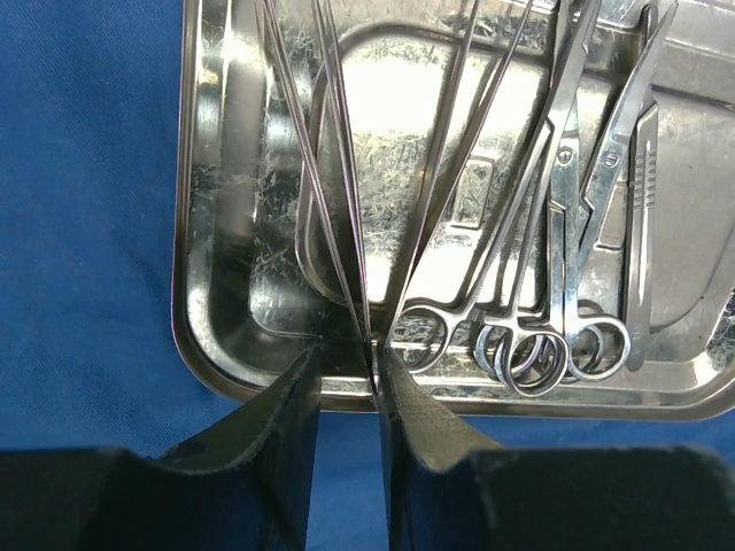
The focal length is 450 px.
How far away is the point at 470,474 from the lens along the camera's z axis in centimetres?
4.0

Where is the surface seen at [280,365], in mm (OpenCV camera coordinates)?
(-34, 31, 160)

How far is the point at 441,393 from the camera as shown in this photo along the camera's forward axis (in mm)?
174

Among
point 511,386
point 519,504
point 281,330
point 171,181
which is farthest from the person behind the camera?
point 511,386

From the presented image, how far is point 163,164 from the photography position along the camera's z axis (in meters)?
0.131

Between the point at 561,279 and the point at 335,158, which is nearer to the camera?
the point at 335,158

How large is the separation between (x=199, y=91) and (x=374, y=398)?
0.118 metres

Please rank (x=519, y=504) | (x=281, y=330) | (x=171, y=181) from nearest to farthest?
(x=519, y=504)
(x=171, y=181)
(x=281, y=330)

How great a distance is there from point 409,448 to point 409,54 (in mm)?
117

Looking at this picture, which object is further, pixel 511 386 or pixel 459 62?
pixel 511 386

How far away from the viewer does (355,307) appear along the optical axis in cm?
15.9

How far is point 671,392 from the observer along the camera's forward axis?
0.198 m

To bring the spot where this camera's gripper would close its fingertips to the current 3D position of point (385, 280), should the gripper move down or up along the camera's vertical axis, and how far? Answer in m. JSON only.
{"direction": "up", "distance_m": 0.024}

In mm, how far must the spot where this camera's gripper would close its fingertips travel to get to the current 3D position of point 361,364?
20

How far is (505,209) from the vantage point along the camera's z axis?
15.7 cm

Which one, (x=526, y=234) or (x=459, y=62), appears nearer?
(x=459, y=62)

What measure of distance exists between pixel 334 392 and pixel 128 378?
0.070m

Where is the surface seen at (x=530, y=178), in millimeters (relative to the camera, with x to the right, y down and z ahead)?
(54, -35, 154)

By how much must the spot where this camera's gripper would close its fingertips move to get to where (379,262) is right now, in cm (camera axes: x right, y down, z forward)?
(1.0, -3.0, 0.8)

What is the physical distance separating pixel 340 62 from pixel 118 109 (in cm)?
6.5

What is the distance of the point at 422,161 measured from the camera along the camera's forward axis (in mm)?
148

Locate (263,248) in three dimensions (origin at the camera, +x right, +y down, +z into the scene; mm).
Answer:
(-37, -10, 148)

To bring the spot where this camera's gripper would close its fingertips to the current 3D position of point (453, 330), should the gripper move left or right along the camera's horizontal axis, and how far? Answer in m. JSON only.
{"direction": "right", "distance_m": 0.037}

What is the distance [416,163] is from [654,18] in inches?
3.56

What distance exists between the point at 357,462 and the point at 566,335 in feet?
0.314

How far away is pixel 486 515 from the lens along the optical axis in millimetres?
36

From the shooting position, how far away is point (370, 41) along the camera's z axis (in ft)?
0.440
